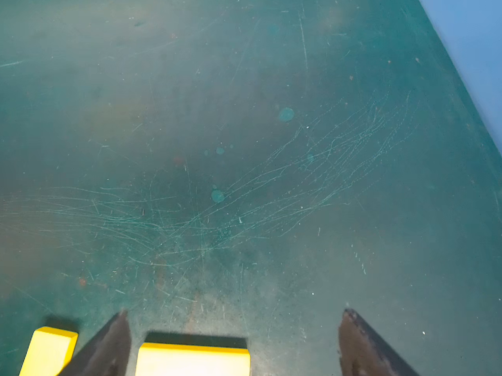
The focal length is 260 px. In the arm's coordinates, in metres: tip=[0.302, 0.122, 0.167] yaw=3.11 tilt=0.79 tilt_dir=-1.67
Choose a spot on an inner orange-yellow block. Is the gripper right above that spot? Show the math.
Inner orange-yellow block: pixel (53, 342)
Where the gripper would land: (218, 301)
Gap right in the image: about -0.135 m
Gap up in the image: about -0.028 m
Image right, in the arm's axes = (cos(yaw), sin(yaw)) = (cos(3.11), sin(3.11)) = (-1.000, 0.032)
Image up, in the arm's axes = (-sin(yaw), cos(yaw)) = (-0.032, -1.000)
Move = gap right * image right + gap up * image up = -0.135 * (-1.000, 0.032) + (-0.028) * (-0.032, -1.000) = (0.136, 0.024) m
New position = tip + move = (0.302, 0.122) + (0.136, 0.024) = (0.438, 0.146) m
Length of the move = sqrt(0.136^2 + 0.024^2) = 0.138 m
Lined up (within 0.02 m)? 0.138 >= 0.02, so no
